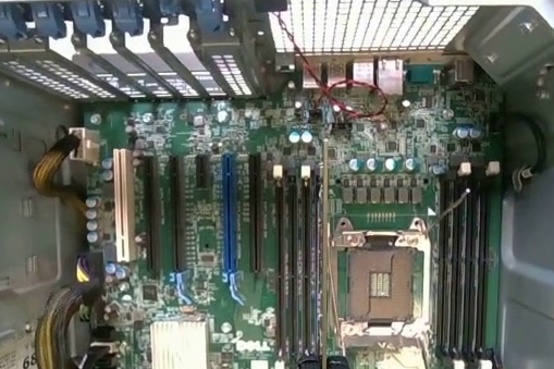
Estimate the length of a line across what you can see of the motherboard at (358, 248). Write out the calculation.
Real size: about 30.5 cm
Opposite edges: (104, 267), (498, 238)
Size in the image = sqrt((498 - 104)^2 + (267 - 238)^2) = 395 px
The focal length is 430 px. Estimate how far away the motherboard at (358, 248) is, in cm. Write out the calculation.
Distance from the camera = focal length * real size / size in the image = 430 * 30.5 / 395 = 33.2 cm
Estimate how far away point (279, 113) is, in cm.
32.6
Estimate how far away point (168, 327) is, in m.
0.332
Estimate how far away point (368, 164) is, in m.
0.318
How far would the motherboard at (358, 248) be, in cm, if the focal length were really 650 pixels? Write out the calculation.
Distance from the camera = focal length * real size / size in the image = 650 * 30.5 / 395 = 50.2 cm
